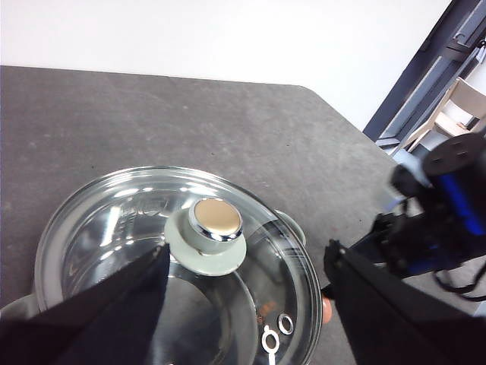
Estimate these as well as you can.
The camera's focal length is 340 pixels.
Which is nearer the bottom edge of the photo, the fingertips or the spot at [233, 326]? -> The spot at [233, 326].
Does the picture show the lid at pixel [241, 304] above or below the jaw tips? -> Below.
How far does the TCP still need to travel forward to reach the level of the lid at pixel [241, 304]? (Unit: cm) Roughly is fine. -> 19 cm.
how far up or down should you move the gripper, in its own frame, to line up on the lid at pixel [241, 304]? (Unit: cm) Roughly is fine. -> 19 cm down.
